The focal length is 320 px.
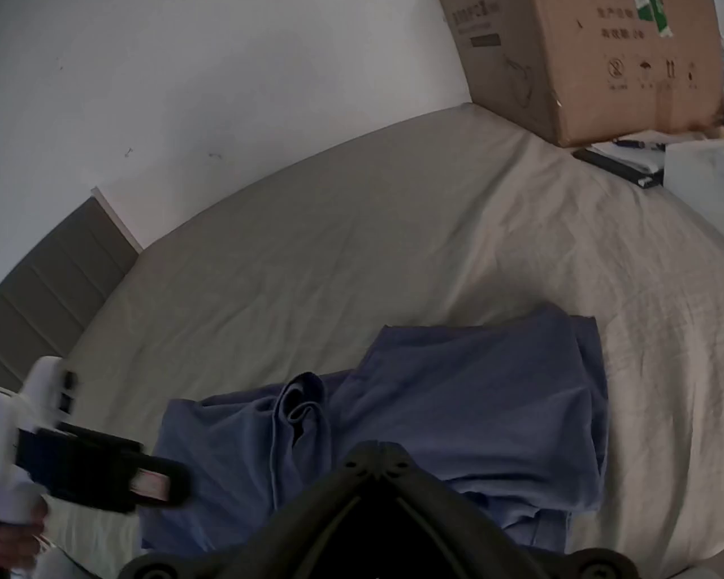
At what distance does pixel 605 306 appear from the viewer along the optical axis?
23.2 cm

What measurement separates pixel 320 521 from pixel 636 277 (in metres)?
0.333

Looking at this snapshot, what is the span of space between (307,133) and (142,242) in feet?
2.946

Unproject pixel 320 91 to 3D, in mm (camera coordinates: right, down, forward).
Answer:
(-141, -660, 943)

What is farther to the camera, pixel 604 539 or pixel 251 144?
pixel 251 144

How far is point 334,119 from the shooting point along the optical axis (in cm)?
100.1

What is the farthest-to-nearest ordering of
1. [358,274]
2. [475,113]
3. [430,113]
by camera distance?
[430,113], [475,113], [358,274]

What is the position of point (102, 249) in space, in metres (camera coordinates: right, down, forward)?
(-1.053, -0.178, 1.026)

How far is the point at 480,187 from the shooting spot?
0.454m

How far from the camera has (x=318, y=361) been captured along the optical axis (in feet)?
1.035

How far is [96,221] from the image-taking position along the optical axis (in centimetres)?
102.9

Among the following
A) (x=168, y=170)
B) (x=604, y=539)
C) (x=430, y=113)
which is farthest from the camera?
(x=168, y=170)

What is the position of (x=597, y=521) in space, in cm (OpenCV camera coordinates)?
(14.2, 13.8, 12.3)

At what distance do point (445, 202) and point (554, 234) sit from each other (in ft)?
0.585

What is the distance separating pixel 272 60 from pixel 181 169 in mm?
534

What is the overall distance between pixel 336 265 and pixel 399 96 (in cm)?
81.8

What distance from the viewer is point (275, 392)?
0.292 metres

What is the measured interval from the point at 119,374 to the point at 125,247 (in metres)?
0.968

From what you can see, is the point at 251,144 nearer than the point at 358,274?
No

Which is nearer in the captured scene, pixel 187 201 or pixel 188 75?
pixel 188 75

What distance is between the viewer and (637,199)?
0.309m

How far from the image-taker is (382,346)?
10.88 inches

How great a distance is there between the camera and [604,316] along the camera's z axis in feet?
0.741
